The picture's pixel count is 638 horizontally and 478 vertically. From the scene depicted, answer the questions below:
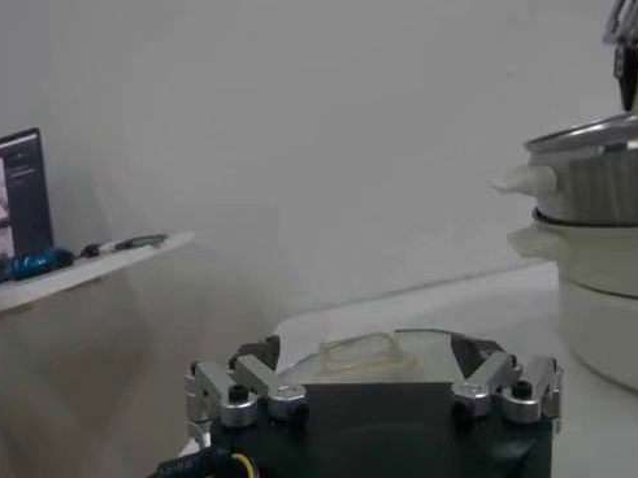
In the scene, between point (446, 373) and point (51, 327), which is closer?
point (446, 373)

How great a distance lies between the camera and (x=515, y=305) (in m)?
0.59

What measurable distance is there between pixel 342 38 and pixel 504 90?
0.941 ft

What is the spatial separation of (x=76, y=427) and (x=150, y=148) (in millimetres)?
655

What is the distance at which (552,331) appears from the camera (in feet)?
1.58

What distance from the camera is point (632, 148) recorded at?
0.913 feet

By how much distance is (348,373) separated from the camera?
474mm

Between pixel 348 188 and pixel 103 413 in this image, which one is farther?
pixel 103 413

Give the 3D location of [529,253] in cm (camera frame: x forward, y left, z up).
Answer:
(37.7, -19.2, -1.4)

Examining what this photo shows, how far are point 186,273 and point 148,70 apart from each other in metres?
0.39

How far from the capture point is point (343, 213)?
30.85 inches

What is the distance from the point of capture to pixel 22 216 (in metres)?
0.77

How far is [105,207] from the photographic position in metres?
0.87

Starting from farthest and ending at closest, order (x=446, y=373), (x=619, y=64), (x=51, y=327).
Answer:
(x=51, y=327) → (x=446, y=373) → (x=619, y=64)

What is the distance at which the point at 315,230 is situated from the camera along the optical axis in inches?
31.49

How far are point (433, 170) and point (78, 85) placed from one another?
2.254 feet

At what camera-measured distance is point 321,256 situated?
807mm

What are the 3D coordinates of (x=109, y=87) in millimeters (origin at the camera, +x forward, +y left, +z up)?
(827, 393, 285)

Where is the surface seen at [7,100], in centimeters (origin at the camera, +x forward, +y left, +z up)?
(87.0, 61.0, 27.1)

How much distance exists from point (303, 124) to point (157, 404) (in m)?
0.67

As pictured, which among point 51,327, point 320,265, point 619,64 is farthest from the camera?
point 51,327

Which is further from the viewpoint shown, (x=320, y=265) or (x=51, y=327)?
(x=51, y=327)

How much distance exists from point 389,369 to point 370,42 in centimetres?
54.2
